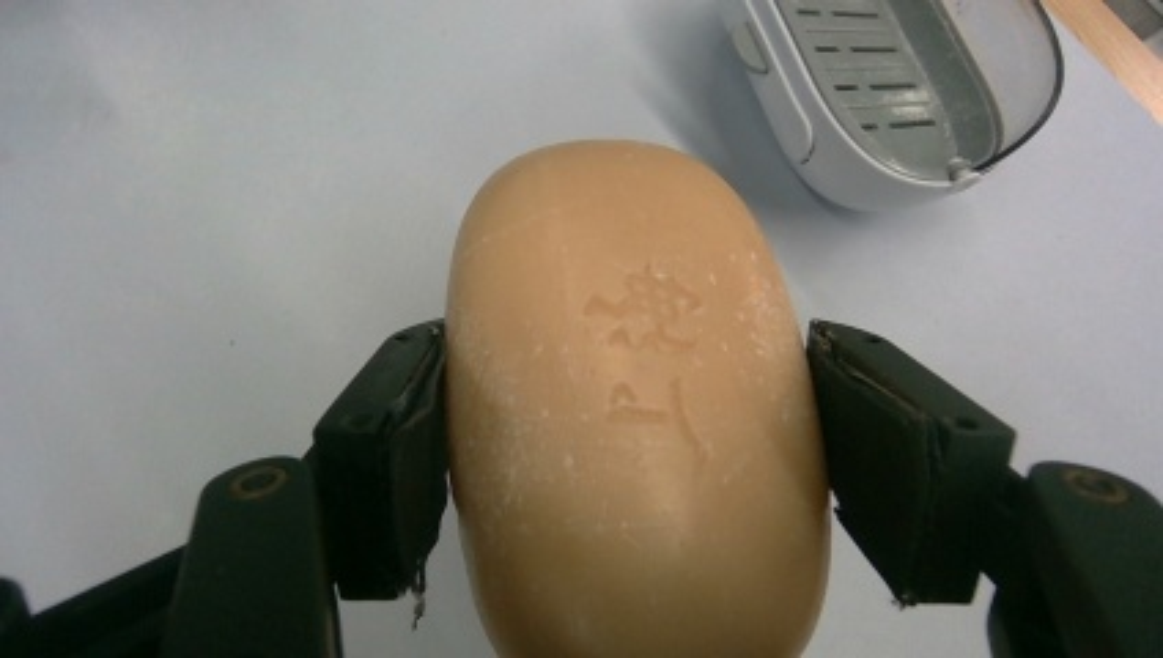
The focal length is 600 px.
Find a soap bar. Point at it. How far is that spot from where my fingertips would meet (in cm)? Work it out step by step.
Where the fingertips would meet: at (627, 363), depth ≈ 11.2 cm
Soap bar: at (634, 448), depth ≈ 7.3 cm
Forward = object depth − fingertip depth = 7.3 − 11.2 = -3.9 cm
Right of the fingertips ≈ -0.2 cm
Down from the fingertips ≈ 0.8 cm
Distance = √(forward² + right² + down²) = √((-3.9)² + (-0.2)² + 0.8²) = 4.0 cm
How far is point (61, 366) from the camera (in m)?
0.19
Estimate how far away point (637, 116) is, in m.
0.24
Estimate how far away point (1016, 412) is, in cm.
21.9
